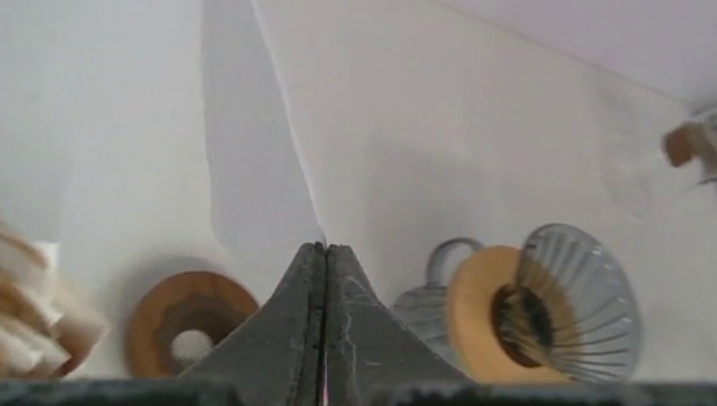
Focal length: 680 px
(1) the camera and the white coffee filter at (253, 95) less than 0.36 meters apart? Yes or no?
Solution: no
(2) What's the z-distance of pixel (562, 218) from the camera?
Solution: Approximately 0.740 meters.
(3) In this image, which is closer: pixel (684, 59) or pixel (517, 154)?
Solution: Pixel (517, 154).
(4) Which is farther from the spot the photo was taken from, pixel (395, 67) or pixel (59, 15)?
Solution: Pixel (395, 67) is further away.
